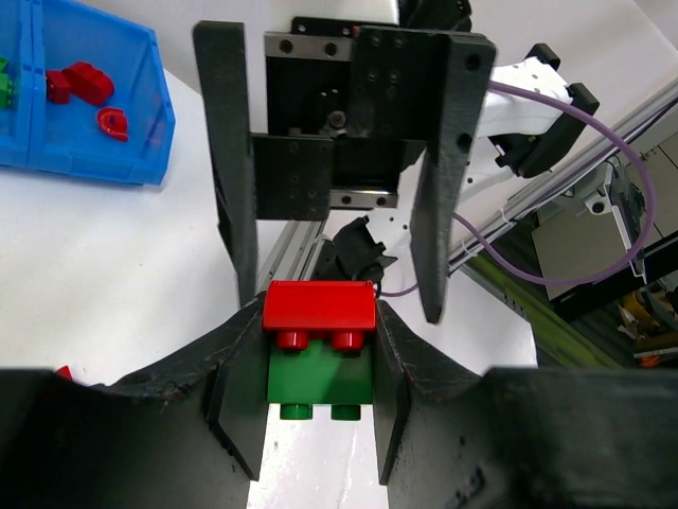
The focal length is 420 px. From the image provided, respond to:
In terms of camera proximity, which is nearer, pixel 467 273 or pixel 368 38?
pixel 368 38

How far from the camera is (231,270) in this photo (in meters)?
0.598

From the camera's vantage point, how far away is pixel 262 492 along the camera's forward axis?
17.90 inches

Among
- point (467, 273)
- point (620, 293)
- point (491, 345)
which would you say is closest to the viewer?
point (491, 345)

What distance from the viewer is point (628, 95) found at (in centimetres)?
67.3

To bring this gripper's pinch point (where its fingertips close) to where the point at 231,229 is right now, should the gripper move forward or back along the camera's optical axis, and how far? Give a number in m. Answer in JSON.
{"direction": "forward", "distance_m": 0.025}

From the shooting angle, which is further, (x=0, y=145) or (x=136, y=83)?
(x=136, y=83)

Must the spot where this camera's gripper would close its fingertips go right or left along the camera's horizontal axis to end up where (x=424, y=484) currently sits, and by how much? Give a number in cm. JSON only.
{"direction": "right", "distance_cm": 2.0}

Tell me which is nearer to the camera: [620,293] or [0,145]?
[0,145]

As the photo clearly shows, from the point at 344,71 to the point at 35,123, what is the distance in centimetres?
42.1

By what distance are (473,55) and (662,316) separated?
5050 mm

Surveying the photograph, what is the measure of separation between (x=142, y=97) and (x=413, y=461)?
0.690m

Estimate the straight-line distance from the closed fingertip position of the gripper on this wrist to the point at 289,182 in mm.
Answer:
92

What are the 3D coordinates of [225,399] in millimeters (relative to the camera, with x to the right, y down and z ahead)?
(-22, 28, 81)

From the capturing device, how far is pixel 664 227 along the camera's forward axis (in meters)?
2.877

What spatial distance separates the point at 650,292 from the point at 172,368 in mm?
5351

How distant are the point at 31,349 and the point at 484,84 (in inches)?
17.89

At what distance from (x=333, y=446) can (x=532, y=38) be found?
2.248 ft

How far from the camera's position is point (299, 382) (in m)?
0.121

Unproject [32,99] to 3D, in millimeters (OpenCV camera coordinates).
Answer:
(-327, -170, 439)

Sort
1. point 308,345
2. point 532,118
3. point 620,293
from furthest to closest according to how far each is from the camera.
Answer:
point 620,293 → point 532,118 → point 308,345

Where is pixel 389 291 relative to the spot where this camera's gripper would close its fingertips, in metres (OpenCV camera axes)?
(0.100, 0.045, 0.633)

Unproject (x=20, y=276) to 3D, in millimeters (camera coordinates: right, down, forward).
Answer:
(-333, 19, 430)

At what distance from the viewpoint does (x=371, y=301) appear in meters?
0.120

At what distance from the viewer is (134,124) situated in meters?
0.627

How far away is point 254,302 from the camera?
13.2 cm

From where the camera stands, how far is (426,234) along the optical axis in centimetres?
19.3
